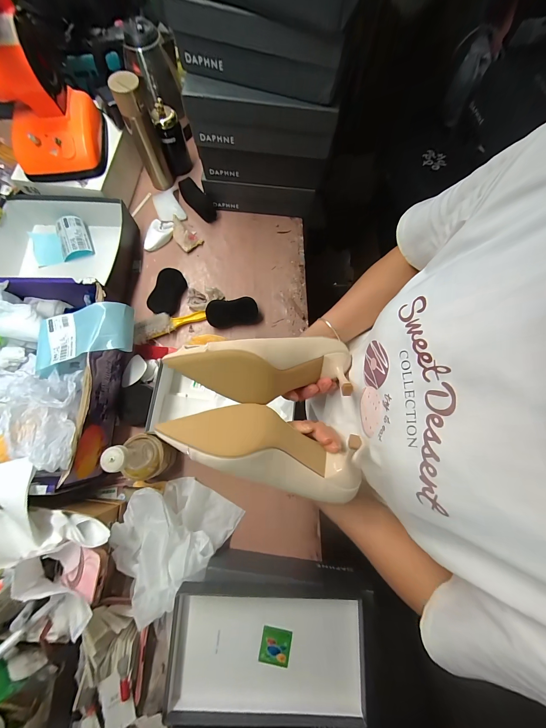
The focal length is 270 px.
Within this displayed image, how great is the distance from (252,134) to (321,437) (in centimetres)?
59.8

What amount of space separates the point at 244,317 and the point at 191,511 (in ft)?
1.48

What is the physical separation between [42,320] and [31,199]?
13.80 inches

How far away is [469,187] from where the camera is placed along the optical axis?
25.3 centimetres

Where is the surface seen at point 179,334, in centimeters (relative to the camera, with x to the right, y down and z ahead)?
(-23.7, -7.5, 67.4)

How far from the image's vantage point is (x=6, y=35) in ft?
1.57

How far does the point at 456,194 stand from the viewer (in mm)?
267

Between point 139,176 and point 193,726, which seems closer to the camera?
point 193,726

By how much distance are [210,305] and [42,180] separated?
1.620 ft

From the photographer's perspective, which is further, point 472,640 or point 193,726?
point 193,726

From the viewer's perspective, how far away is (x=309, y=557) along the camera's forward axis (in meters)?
0.55

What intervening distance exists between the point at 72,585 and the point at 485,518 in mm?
587

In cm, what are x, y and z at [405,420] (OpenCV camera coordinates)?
(12.7, 5.4, 25.3)

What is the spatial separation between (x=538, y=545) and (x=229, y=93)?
0.74 m

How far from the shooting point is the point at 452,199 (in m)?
0.27

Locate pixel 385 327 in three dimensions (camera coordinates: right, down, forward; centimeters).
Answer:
(12.4, -4.0, 29.1)

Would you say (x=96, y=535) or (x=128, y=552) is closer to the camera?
(x=96, y=535)

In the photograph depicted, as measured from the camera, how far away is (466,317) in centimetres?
21.5

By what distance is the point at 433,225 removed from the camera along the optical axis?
0.982 ft

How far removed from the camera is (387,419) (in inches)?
10.83

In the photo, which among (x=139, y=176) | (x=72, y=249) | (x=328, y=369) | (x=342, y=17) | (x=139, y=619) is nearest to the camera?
(x=328, y=369)

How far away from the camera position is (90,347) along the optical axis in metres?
0.51

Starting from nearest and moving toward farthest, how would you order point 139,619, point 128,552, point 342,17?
point 342,17, point 139,619, point 128,552
